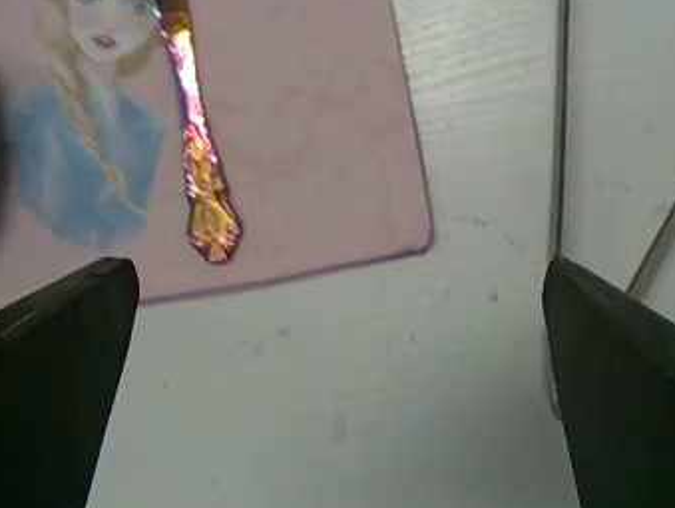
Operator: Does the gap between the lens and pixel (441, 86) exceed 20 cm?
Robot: yes
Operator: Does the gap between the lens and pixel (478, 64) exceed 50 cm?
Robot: no
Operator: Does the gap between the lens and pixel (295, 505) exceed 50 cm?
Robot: no
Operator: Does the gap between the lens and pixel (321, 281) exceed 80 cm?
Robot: no
